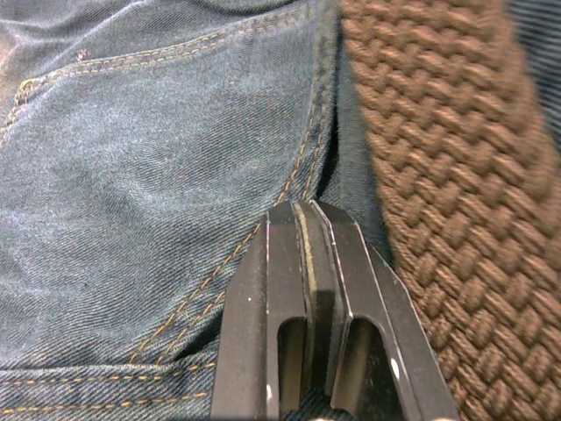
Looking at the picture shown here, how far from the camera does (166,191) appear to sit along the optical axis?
112mm

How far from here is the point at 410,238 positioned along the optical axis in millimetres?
80

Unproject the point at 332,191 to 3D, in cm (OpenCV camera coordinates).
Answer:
(1.6, -0.5, 10.0)

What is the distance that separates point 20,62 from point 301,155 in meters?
0.17

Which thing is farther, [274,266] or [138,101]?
[138,101]

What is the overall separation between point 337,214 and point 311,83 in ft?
0.18

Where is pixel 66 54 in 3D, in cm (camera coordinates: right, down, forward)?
(-10.9, -7.9, 17.4)

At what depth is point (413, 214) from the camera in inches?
3.15

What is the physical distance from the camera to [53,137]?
146 mm

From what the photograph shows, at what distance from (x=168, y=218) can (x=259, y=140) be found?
3.9cm

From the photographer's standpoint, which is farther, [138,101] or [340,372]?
[138,101]

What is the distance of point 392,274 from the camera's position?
0.210 feet

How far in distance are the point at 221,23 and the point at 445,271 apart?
0.447ft

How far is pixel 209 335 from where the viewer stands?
8.6 cm

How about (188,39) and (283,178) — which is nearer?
(283,178)

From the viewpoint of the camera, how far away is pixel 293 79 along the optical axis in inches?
4.63

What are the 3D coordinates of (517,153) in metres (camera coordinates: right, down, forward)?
(0.049, -0.011, 0.069)

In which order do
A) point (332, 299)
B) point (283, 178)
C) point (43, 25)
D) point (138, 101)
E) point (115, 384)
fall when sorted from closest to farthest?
point (332, 299) → point (115, 384) → point (283, 178) → point (138, 101) → point (43, 25)

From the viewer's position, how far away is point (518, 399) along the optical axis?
6.3 centimetres

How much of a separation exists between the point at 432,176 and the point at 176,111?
96mm

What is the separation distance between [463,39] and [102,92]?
0.14m

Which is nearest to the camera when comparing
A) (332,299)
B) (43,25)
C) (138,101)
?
(332,299)

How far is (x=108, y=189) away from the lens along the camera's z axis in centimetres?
11.9
